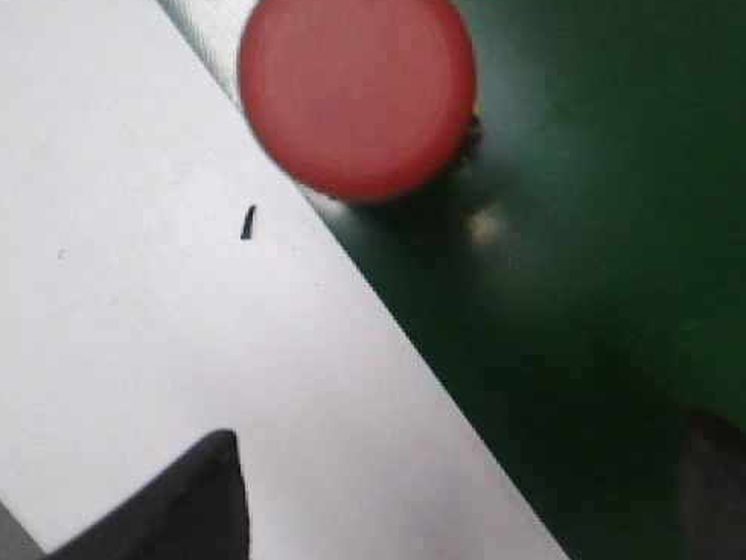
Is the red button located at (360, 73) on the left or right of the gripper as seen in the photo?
Left
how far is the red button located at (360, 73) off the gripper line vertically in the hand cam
Up by 6.2 cm
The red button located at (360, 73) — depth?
8.5 cm
